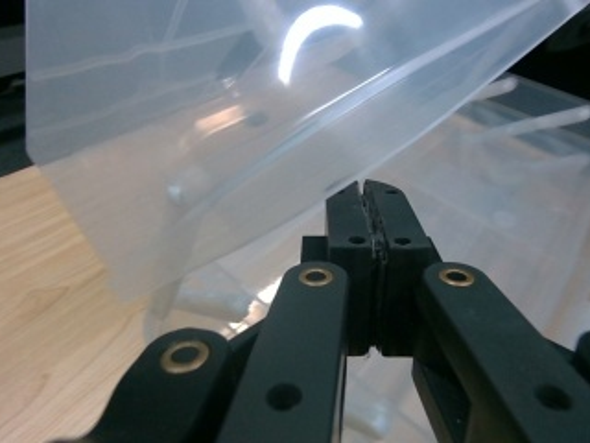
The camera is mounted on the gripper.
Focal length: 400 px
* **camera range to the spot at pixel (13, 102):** 180.1 cm.
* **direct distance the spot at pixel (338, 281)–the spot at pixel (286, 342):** 1.9 cm.
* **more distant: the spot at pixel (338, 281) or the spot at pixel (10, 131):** The spot at pixel (10, 131).
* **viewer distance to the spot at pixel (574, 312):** 33.6 cm.
